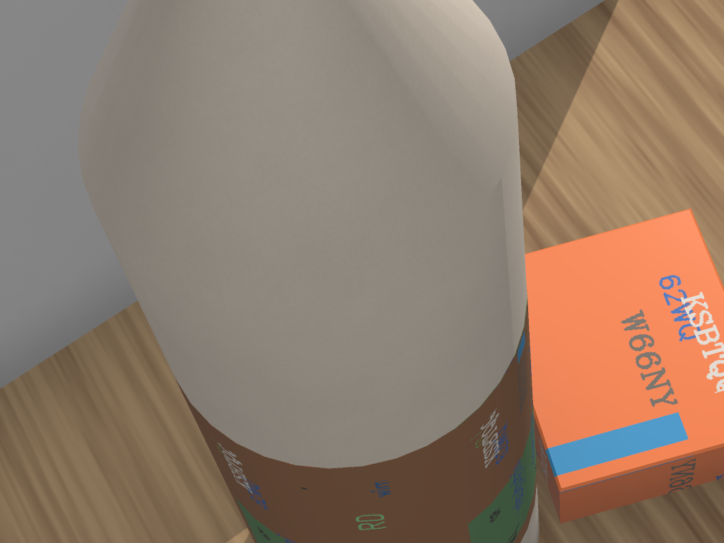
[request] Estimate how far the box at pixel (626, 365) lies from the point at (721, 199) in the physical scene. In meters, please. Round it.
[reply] About 0.09 m.
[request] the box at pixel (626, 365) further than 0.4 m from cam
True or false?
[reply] True.
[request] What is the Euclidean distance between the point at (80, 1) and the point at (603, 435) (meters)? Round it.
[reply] The distance is about 0.20 m.
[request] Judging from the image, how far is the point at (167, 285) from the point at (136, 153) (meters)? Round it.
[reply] Straight line: 0.03 m.
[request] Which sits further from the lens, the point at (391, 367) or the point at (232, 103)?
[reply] The farther one is the point at (391, 367).
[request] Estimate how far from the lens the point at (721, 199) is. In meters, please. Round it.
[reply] 0.58 m or so.
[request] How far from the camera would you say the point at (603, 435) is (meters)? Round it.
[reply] I'd estimate 0.51 m.
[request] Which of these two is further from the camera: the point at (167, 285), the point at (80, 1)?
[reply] The point at (80, 1), by depth.
